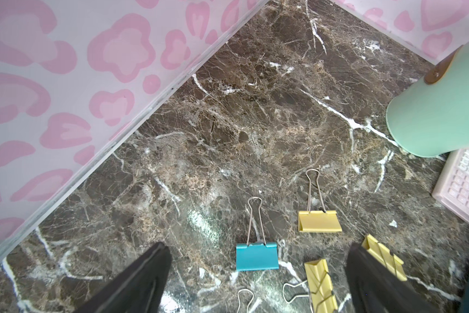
- To aim at the blue clip near [256, 255], where should the TCP go, across and up or down?
- Left: 0 mm / down: 120 mm
- Estimate how far the yellow binder clip near [316, 221] sits to the left or right of the gripper tips.
- Right: 78 mm
- how far ahead of the gripper tips is the blue clip near [256, 255] along its axis
- Approx. 81 mm
